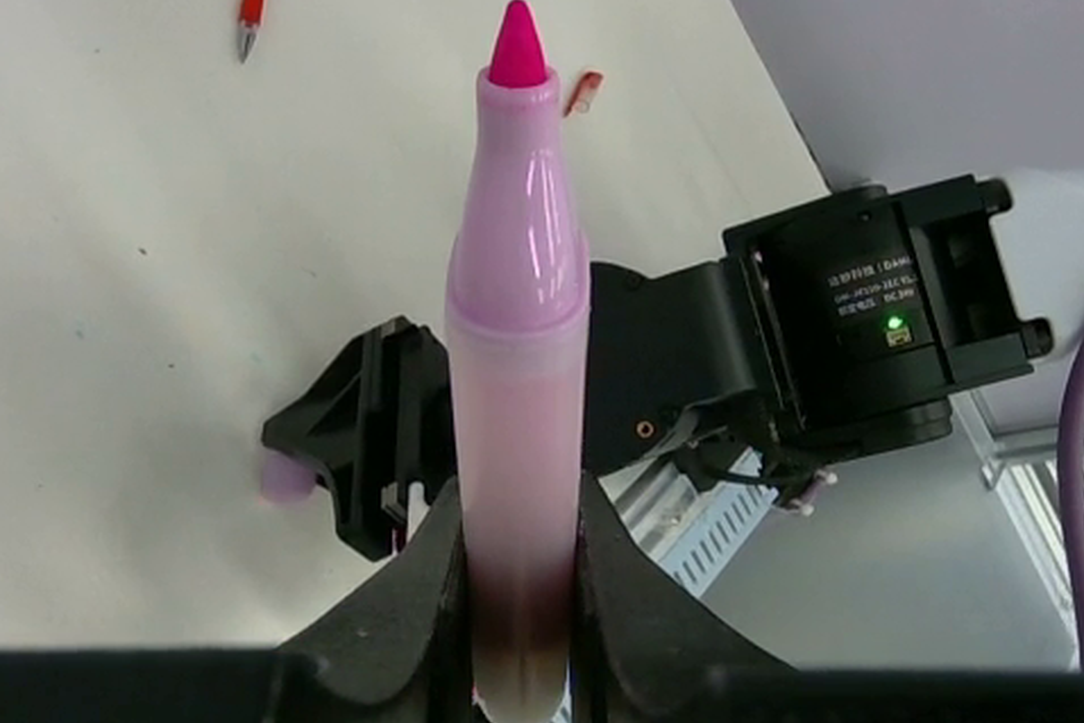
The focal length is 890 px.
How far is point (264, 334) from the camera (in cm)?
42.8
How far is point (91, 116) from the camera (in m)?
0.40
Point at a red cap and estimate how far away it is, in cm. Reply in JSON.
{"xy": [520, 66], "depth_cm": 7.7}
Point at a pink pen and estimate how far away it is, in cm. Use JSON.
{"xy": [520, 254], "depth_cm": 8.2}
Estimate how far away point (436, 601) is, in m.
0.09
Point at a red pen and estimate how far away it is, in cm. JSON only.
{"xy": [252, 3], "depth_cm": 45.4}
